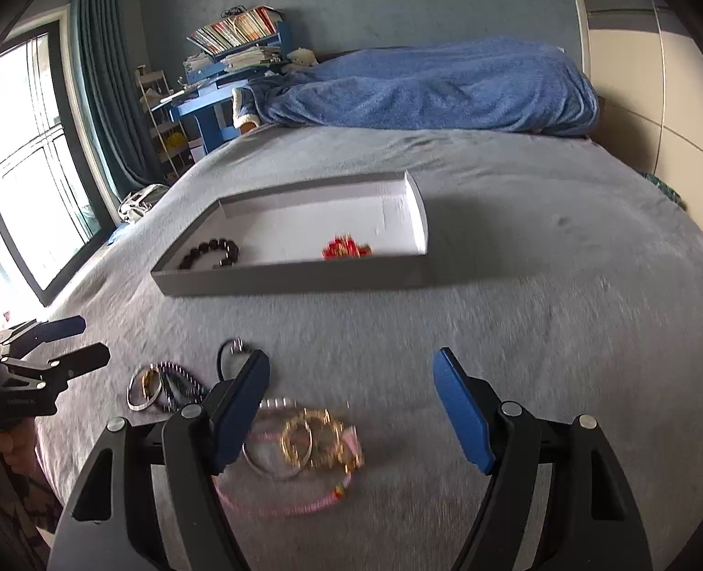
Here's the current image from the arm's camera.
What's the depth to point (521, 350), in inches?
6.8 in
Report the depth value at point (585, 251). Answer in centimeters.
24.0 cm
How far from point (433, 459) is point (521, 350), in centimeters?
10.1 cm
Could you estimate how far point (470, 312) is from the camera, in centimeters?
20.9 cm
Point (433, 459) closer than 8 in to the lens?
yes
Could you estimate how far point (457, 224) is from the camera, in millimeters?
309 mm
